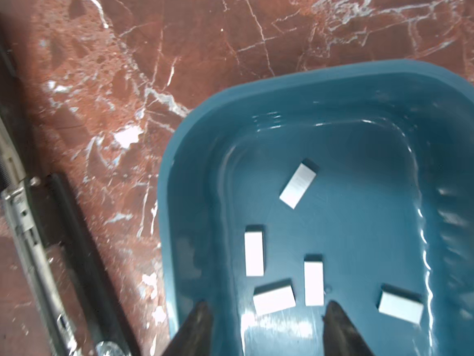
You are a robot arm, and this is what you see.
Input: How should the gripper move sideways to get away from the blue tray seen at (180, 181): to the left or to the right?
Output: Right
Input: Please say whether the staples appears left or right of the blue tray seen at (180, 181) in the photo.
Output: Right
